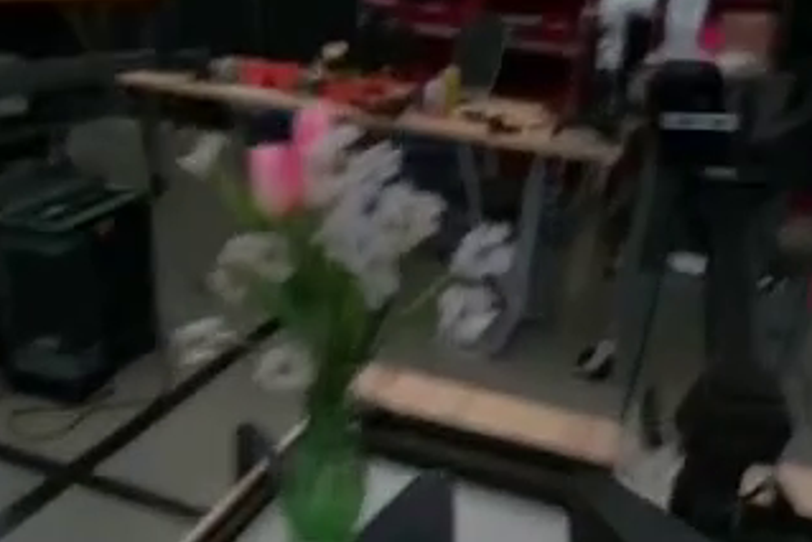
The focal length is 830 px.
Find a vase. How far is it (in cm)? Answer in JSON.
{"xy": [324, 477], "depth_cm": 65.4}
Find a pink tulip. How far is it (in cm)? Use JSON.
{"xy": [273, 159], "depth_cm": 49.9}
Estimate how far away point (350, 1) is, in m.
4.309
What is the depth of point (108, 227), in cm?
240.8
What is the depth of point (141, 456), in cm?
223.4
